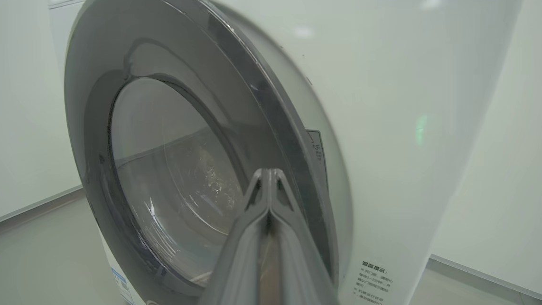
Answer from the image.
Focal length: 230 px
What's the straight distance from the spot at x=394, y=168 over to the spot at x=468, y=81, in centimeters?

6.4 centimeters.

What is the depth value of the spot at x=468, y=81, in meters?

0.134 meters.

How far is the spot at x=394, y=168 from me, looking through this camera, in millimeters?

165 millimeters.

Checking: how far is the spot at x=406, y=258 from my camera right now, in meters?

0.171 meters.

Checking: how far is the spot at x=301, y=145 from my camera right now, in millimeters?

150 millimeters.

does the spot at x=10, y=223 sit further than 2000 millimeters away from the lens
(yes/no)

No.

